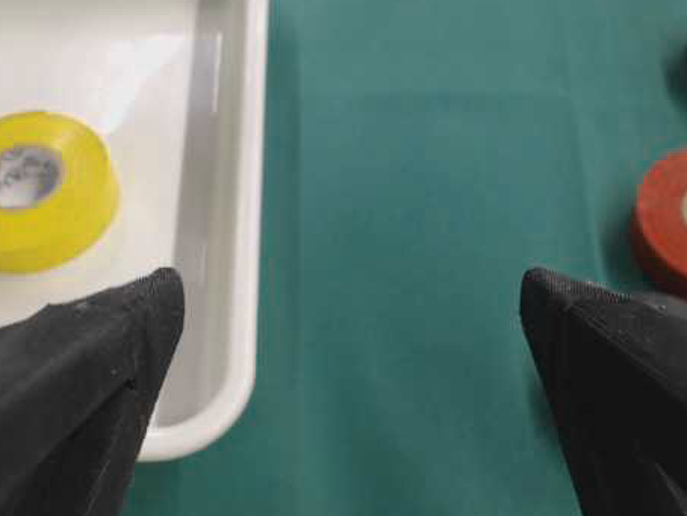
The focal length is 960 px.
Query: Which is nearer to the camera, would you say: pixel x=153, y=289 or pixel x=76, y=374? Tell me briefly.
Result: Pixel x=76, y=374 is closest.
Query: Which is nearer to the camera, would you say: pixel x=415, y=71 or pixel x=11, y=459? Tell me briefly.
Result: Pixel x=11, y=459 is closest.
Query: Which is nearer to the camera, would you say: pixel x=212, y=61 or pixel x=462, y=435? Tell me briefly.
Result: Pixel x=462, y=435 is closest.
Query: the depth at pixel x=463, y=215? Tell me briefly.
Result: About 42.2 centimetres.
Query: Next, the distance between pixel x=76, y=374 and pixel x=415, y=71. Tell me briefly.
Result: Estimated: 37.6 centimetres.
